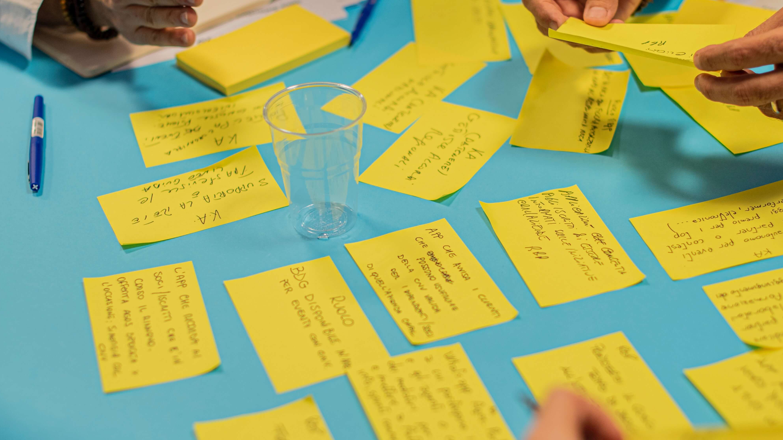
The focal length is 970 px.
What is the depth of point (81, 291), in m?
0.628
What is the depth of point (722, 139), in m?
0.745
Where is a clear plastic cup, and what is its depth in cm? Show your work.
Position in the image: (318, 153)
Edge pixels: (313, 83), (324, 239)
Size in the image = sqrt((324 - 313)^2 + (239 - 83)^2) = 156 px
True size: about 10.9 cm
Depth = focal length * true size / size in the image = 970 * 10.9 / 156 = 67.8 cm
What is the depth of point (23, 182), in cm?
71.1
